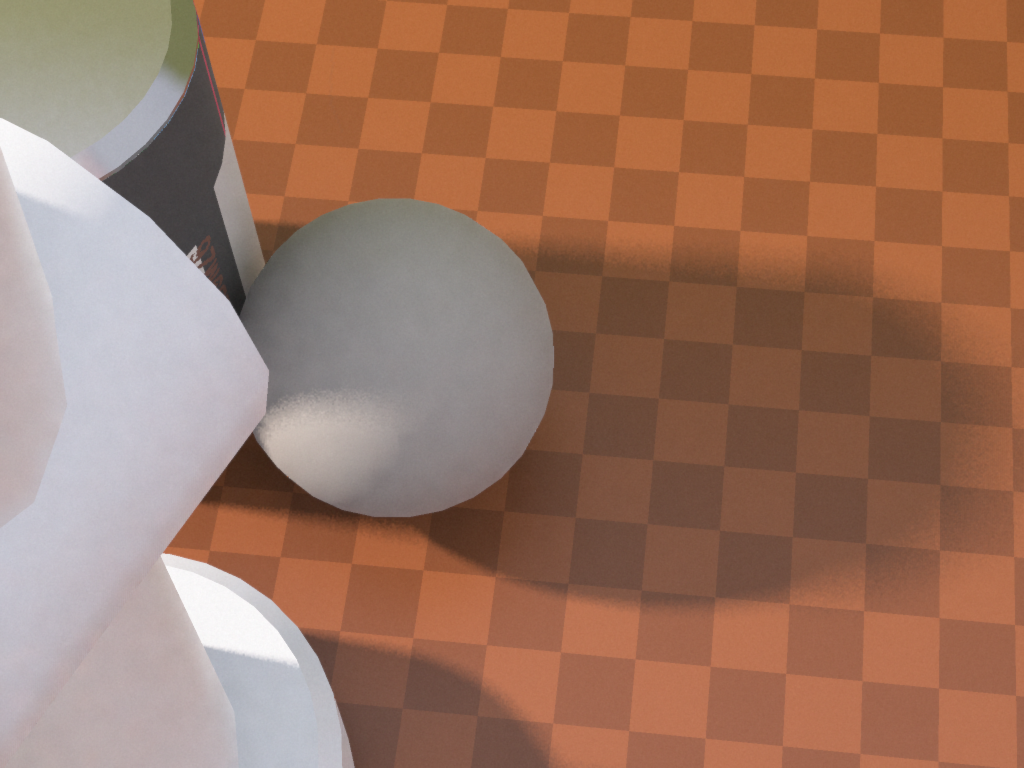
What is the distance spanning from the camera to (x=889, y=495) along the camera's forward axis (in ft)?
1.368

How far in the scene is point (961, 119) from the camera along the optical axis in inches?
18.35

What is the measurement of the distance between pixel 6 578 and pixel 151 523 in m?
0.024

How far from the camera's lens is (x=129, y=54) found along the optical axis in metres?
0.344

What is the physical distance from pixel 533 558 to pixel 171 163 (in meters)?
0.121

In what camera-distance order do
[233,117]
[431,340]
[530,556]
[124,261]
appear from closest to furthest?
[124,261]
[431,340]
[530,556]
[233,117]

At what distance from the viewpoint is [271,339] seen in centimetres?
37.6

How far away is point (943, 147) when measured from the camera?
0.462 m

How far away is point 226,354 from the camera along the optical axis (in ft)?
0.814

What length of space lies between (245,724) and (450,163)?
6.38 inches

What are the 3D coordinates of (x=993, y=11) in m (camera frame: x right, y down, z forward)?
(0.122, -0.094, 0.482)

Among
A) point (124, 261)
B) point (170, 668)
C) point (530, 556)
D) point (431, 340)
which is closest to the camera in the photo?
point (124, 261)

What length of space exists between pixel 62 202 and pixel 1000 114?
0.294 m

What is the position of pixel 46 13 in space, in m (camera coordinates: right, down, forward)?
(-0.085, -0.068, 0.349)

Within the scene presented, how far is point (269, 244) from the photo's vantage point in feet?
1.494

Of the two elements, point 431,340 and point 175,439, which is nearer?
point 175,439

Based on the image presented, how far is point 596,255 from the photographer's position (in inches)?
17.73

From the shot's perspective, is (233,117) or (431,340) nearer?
(431,340)

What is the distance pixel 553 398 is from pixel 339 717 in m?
0.097

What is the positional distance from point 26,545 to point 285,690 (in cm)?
14.1

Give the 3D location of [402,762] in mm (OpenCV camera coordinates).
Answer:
(-22, 78, 391)

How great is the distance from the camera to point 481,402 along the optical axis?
373 mm
